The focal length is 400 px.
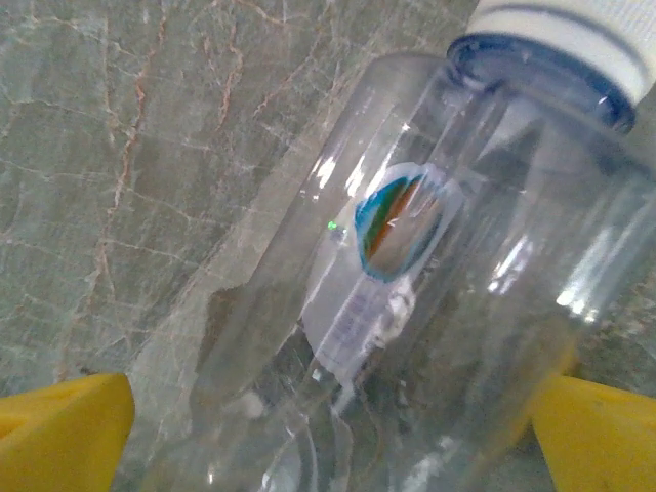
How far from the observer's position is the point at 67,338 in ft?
0.407

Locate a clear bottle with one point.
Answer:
(410, 257)

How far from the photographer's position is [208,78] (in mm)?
111

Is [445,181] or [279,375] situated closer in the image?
[445,181]

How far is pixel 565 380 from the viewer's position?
0.280 feet

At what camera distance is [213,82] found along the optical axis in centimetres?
11.0

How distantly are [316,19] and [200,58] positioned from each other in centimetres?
3.4

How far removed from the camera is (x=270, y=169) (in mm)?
109

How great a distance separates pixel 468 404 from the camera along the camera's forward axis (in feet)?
0.335

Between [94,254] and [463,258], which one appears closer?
[463,258]

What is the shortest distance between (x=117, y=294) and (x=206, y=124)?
58 mm

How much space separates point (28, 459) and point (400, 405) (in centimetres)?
8.0

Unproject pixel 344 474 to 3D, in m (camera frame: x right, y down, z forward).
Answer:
(0.004, 0.065, 0.111)

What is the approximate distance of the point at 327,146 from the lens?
0.106 m

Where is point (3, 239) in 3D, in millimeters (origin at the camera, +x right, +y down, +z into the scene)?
(-104, -1, 126)

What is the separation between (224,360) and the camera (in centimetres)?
11.5

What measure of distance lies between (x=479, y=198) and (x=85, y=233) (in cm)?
11.2

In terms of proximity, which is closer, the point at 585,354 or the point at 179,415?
the point at 585,354
